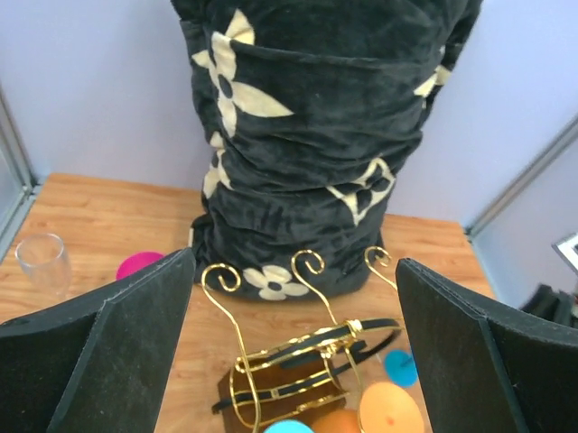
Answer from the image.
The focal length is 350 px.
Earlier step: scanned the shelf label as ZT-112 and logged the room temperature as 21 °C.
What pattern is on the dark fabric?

Large cream flowers

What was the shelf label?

ZT-112

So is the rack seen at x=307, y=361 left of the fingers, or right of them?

right

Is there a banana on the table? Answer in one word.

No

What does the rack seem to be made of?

It seems to be made of gold-coloured metal wire.

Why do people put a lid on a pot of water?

A lid traps heat so the water boils faster.

